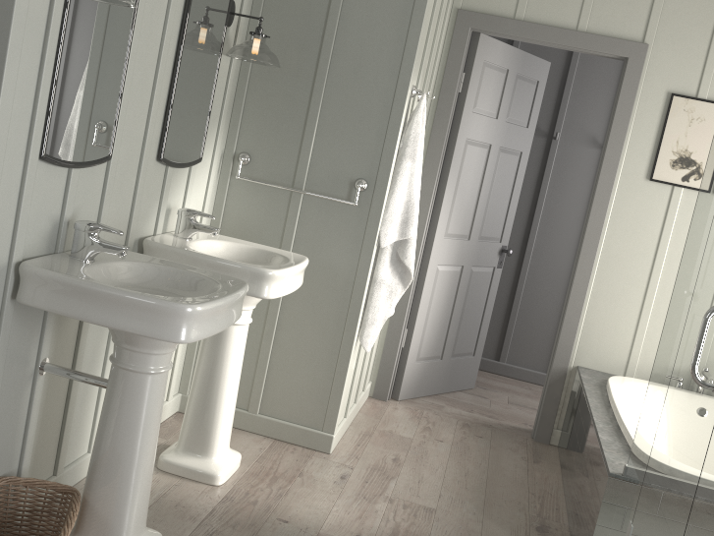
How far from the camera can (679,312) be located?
2.81 metres

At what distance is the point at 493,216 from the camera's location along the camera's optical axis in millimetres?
5246

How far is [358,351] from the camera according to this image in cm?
417

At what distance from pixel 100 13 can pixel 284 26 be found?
1.39m

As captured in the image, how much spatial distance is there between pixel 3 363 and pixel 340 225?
5.66 ft

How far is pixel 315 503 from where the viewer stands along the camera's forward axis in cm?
342

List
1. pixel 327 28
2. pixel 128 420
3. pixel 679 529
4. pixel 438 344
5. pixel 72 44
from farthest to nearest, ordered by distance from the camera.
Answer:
1. pixel 438 344
2. pixel 327 28
3. pixel 128 420
4. pixel 72 44
5. pixel 679 529

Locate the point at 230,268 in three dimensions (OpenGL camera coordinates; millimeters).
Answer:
(-455, -3, -3112)

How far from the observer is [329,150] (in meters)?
3.81

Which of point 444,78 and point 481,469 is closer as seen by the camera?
point 481,469

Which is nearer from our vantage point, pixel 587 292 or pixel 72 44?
pixel 72 44

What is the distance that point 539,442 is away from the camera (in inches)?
189

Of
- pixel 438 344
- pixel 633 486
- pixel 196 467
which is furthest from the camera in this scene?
pixel 438 344

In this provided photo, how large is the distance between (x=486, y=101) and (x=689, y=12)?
114cm

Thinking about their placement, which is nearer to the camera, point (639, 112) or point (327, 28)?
point (327, 28)

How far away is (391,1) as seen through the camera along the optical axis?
12.1ft

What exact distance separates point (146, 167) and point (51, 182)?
613 mm

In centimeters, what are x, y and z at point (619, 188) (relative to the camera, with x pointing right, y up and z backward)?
(139, 42, -459)

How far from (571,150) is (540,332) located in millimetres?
1267

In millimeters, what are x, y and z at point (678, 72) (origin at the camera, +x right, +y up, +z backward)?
(1660, 1010, -4471)

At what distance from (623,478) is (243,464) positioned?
59.8 inches

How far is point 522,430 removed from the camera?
495 cm

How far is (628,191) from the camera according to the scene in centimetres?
458
